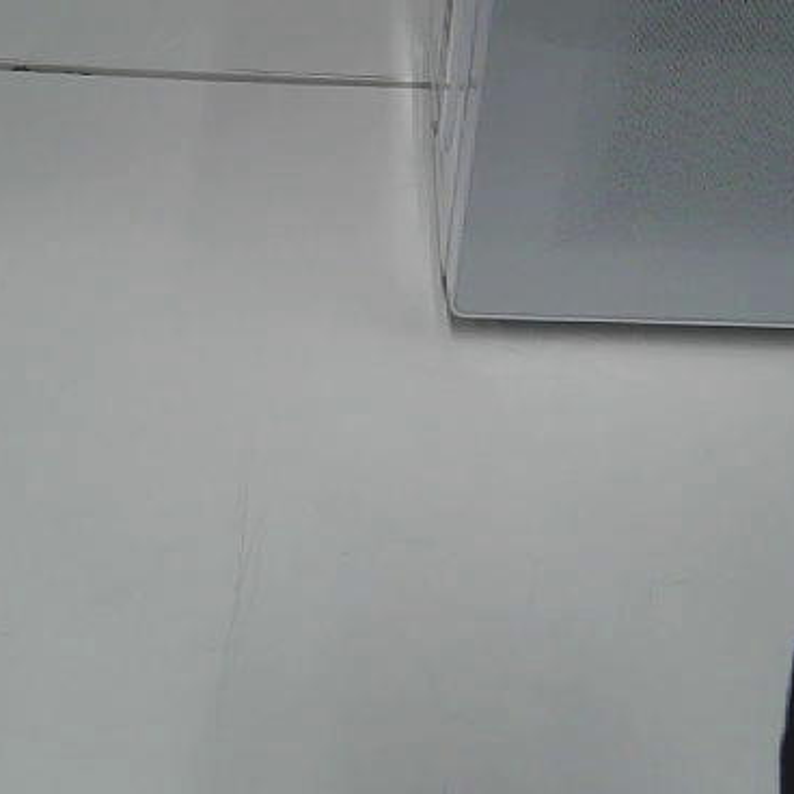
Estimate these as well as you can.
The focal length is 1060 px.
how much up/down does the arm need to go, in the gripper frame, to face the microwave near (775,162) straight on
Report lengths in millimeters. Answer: Measured in the wrist cam image, the microwave near (775,162)'s vertical distance from the end effector's aim line is 31mm up.
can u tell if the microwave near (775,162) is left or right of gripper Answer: With respect to the fingers, the microwave near (775,162) is located on the right.
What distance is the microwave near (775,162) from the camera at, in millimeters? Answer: The picture puts the microwave near (775,162) at a depth of 475mm.
